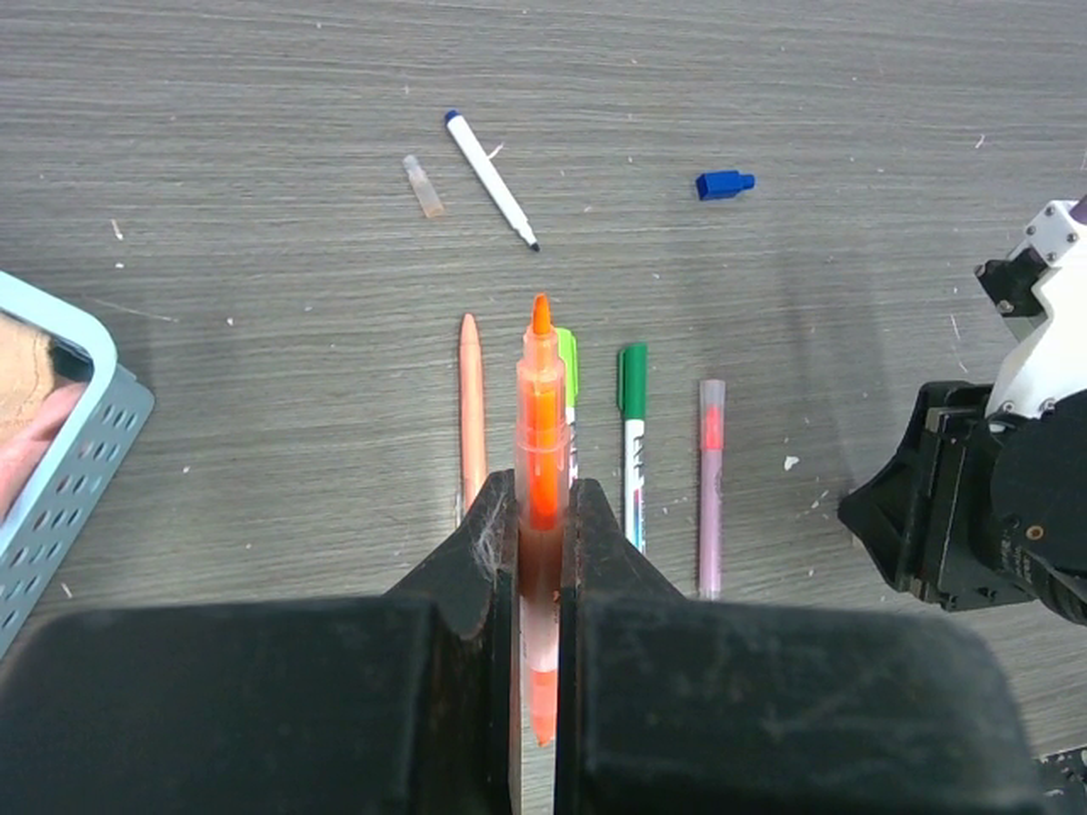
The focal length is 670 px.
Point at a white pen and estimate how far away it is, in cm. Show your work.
Pixel: (459, 128)
Endpoints: (448, 112), (536, 250)
Size in the image = √((536 − 448)² + (250 − 112)²) = 164 px
Actual size ≈ 8.6 cm
Depth = focal length × actual size ÷ size in the image = 670 × 8.6 ÷ 164 = 35.1 cm
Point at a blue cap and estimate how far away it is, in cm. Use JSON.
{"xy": [731, 182], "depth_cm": 38.3}
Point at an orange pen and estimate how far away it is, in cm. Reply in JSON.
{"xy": [540, 372], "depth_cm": 10.2}
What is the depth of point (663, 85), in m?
0.395
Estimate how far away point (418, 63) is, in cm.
36.0
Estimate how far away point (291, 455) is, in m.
0.317
